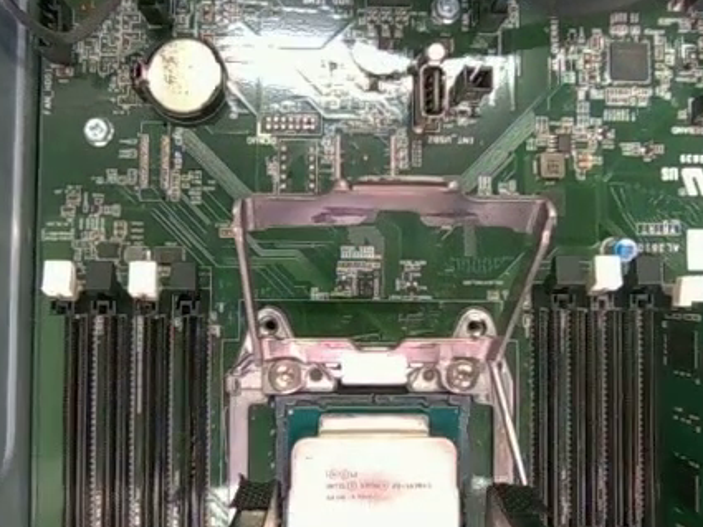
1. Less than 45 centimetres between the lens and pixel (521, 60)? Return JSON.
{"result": true}
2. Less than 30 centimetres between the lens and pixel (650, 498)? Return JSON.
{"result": true}
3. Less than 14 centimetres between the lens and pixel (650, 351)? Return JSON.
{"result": false}
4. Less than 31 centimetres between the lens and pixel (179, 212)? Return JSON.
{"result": true}
